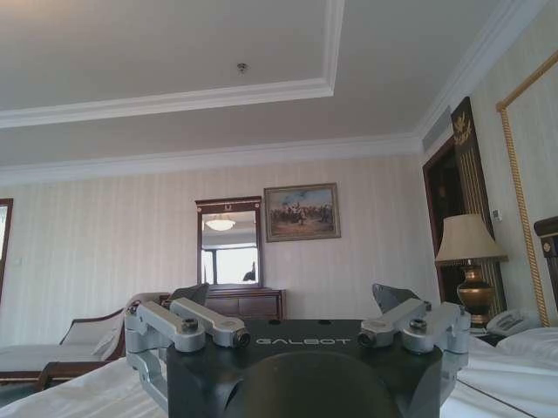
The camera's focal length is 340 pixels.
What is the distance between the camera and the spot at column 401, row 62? Relative to the camera, the spot at column 401, row 62 sits at a depth of 248.9 cm.
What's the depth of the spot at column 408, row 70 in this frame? The estimated depth of the spot at column 408, row 70 from the camera is 258.9 cm.
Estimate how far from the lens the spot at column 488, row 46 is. The z-distance from the camera to the spot at column 488, row 46 is 221.5 cm.
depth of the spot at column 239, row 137 In camera coordinates, the spot at column 239, row 137 has a depth of 353.4 cm.
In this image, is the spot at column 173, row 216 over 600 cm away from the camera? no
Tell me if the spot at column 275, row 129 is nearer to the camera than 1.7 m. no
